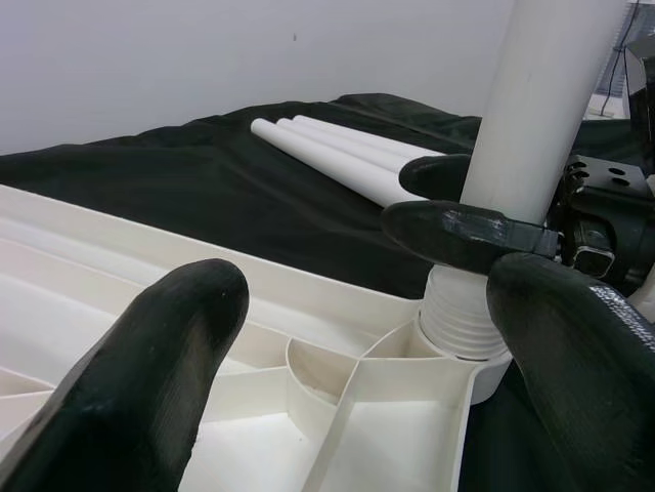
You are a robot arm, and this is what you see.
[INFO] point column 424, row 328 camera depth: 0.214 m
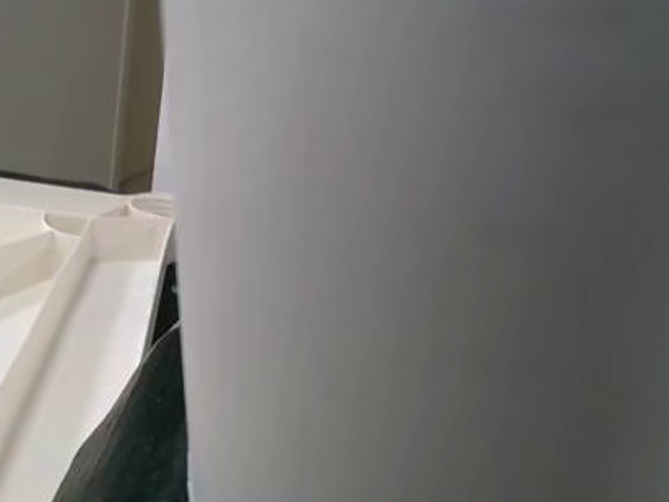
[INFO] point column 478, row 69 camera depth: 0.048 m
